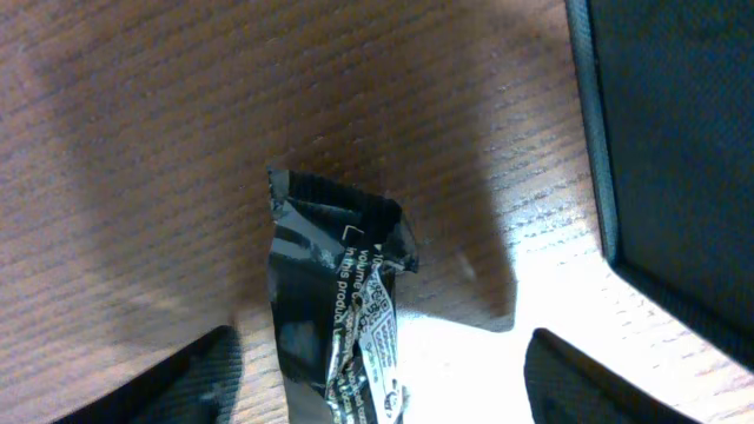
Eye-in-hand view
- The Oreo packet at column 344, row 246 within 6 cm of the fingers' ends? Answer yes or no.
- yes
